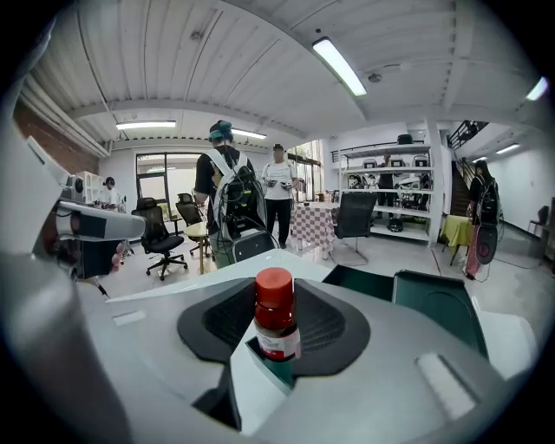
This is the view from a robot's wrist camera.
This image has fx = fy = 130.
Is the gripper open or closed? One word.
Closed
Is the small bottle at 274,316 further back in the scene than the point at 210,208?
no
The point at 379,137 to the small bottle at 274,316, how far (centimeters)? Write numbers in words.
six hundred fifty-one centimetres
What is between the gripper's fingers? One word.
Bottle
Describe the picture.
A gripper holds a small red-capped bottle above a white surface with dark green bins, in a bright workshop with several people, office chairs and white shelves in the background.
